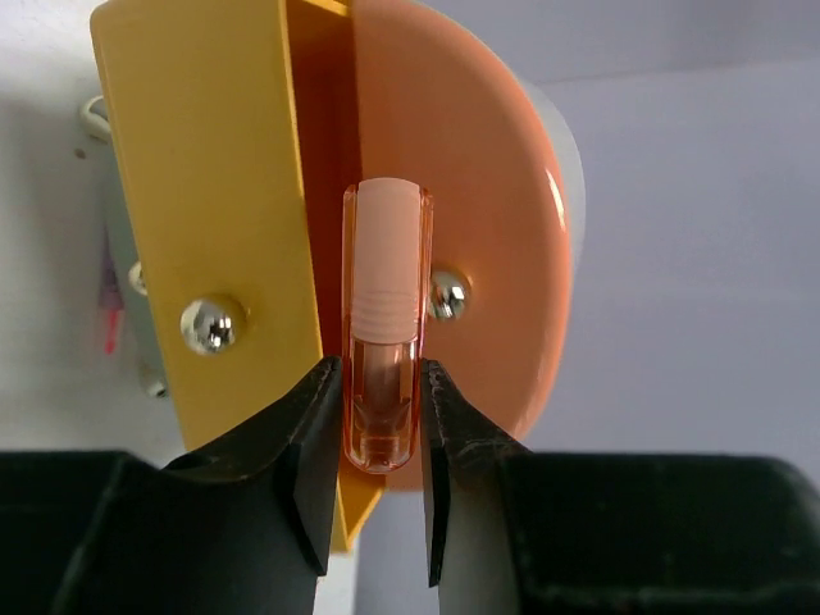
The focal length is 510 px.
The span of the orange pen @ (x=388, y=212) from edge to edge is 0.9 in.
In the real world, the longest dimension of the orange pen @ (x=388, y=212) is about 3.2 in.
